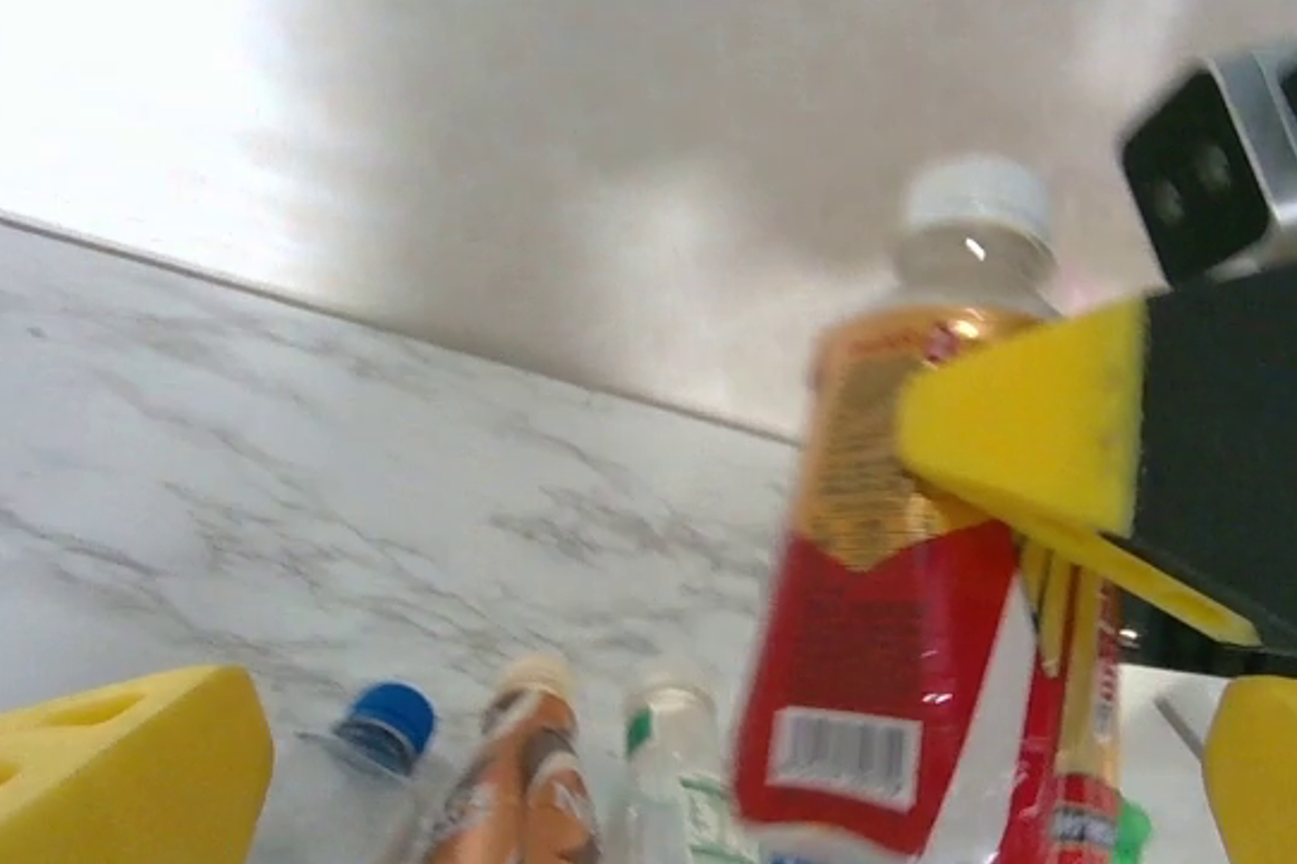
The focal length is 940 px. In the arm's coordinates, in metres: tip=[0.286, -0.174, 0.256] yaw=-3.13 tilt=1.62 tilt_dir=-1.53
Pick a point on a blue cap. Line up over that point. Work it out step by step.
Blue cap: at (391, 707)
Spot straight below the gripper: below the image
Offset right in the image ~ -0.026 m
Offset up in the image ~ 0.173 m
Image right, in the arm's axes = (cos(yaw), sin(yaw)) = (cos(-3.13), sin(-3.13)) = (-1.000, -0.012)
Image up, in the arm's axes = (-sin(yaw), cos(yaw)) = (0.012, -1.000)
Move = offset right * image right + offset up * image up = -0.026 * (-1.000, -0.012) + 0.173 * (0.012, -1.000) = (0.028, -0.173) m
New position = tip + move = (0.286, -0.174) + (0.028, -0.173) = (0.314, -0.347) m
Length of the move = sqrt(0.028**2 + (-0.173)**2) = 0.175 m
Lined up before moving (within 0.02 m)? 0.175 >= 0.02, so no
